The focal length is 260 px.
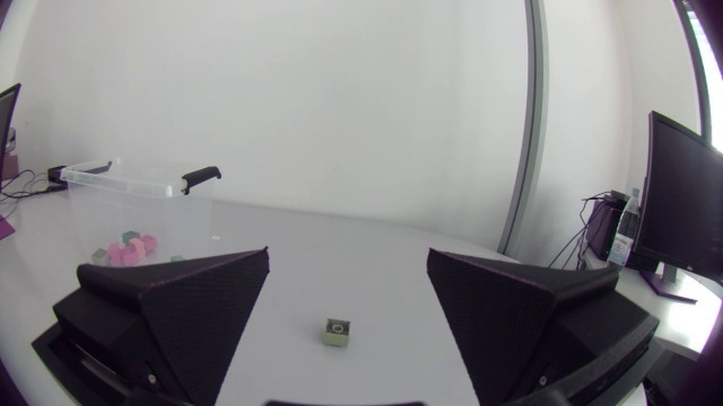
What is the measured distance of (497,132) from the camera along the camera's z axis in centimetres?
80.3

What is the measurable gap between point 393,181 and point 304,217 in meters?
0.301

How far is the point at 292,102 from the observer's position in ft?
2.395

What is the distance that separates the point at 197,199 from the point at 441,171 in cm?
71.7

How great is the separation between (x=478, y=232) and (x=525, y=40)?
81.8cm

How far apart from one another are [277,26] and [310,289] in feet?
2.458

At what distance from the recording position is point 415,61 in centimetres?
72.9

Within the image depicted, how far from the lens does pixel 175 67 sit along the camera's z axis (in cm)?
65.7

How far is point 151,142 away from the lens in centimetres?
70.7

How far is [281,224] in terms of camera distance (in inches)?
26.08

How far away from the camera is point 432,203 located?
840mm

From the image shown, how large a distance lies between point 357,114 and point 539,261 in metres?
1.072

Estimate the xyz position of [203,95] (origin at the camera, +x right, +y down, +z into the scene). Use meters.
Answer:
(-0.478, -0.308, 0.695)

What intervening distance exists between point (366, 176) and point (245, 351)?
63.0cm

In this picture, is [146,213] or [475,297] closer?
[475,297]

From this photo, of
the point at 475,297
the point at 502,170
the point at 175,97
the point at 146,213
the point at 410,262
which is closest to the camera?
the point at 475,297

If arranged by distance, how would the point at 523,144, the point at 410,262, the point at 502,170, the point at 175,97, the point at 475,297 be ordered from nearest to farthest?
the point at 475,297 < the point at 410,262 < the point at 523,144 < the point at 175,97 < the point at 502,170

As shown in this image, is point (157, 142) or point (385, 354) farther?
point (157, 142)

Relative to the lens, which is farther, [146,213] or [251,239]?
[251,239]

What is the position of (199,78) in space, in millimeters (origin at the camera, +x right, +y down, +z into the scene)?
(-498, -367, 679)

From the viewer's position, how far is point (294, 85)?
0.718 metres

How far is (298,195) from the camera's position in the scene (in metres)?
0.797

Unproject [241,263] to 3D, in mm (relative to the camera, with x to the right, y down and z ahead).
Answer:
(-40, 27, 85)
